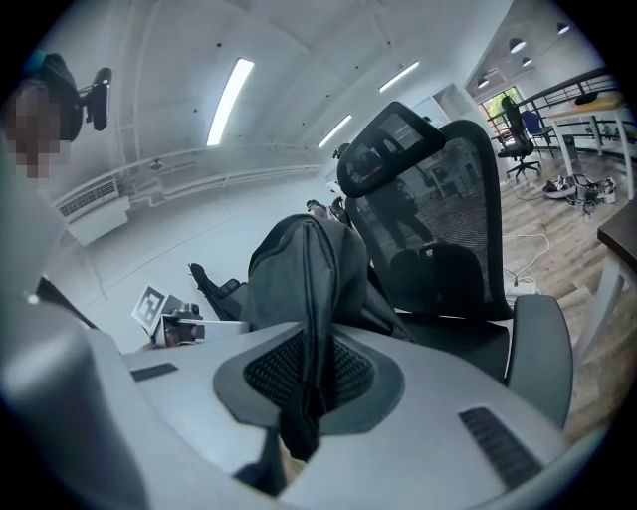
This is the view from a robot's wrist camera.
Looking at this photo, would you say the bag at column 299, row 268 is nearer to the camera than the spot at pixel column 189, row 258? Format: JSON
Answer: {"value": true}
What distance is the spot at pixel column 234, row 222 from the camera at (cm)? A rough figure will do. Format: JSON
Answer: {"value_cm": 279}
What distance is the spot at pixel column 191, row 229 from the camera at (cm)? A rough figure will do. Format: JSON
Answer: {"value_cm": 218}
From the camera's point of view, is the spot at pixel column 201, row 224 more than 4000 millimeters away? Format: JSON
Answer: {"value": false}
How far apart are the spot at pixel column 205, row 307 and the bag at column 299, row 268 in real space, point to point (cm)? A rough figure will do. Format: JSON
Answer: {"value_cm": 266}
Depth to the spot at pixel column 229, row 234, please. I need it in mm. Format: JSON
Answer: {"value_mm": 2646}
